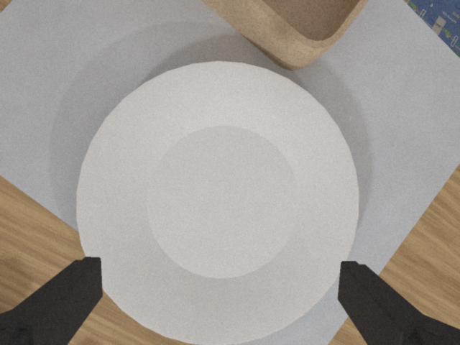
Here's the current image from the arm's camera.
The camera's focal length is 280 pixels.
The plate at (218, 203) lies ahead of the gripper tips, along the gripper axis, by 11.9 centimetres.
Point (397, 269) lies ahead of the gripper tips, along the gripper axis, by 13.6 centimetres.
Point (10, 18) lies ahead of the gripper tips, along the gripper axis, by 12.2 centimetres.
